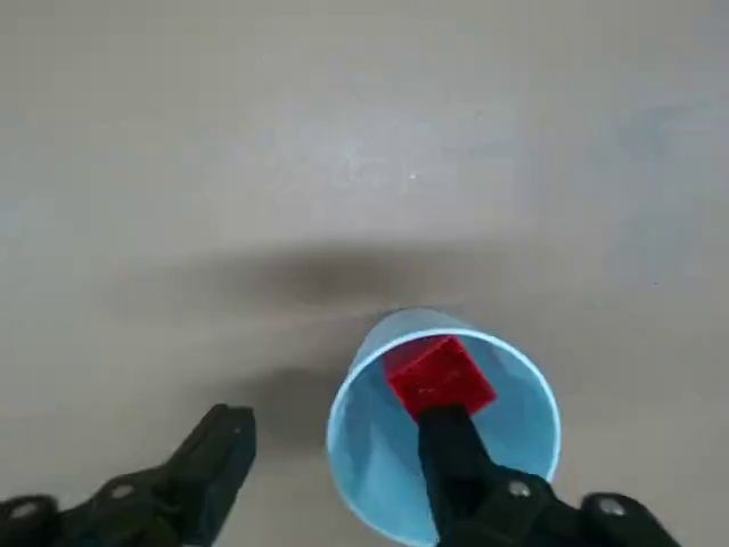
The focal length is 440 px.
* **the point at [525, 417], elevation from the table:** 65 mm
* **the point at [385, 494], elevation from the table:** 68 mm
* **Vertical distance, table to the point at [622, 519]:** 138 mm
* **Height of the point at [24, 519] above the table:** 139 mm
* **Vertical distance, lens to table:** 216 mm
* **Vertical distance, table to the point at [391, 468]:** 54 mm
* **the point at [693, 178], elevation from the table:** 0 mm
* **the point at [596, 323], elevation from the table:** 0 mm
